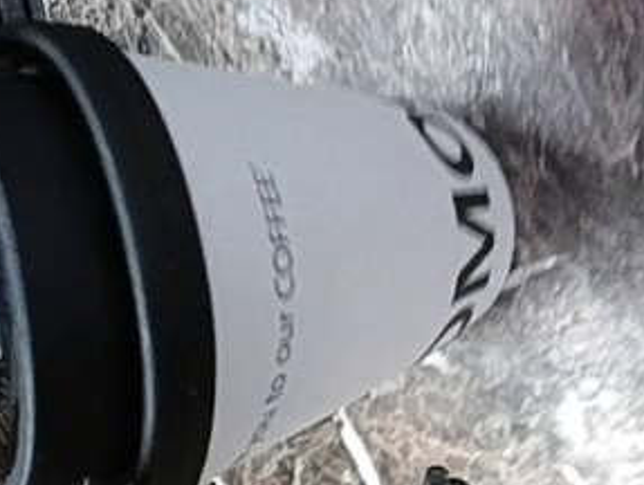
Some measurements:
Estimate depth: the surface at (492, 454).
19.4 cm

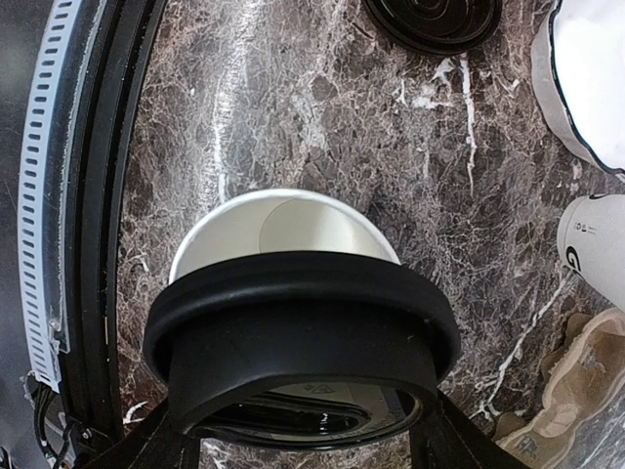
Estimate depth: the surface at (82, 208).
23.2 cm

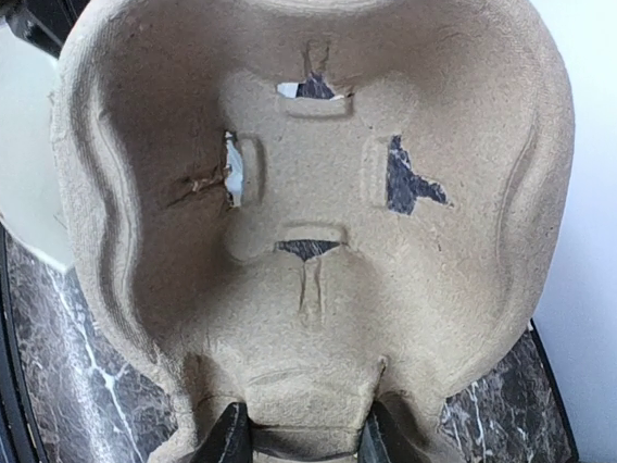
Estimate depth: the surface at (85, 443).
32.6 cm

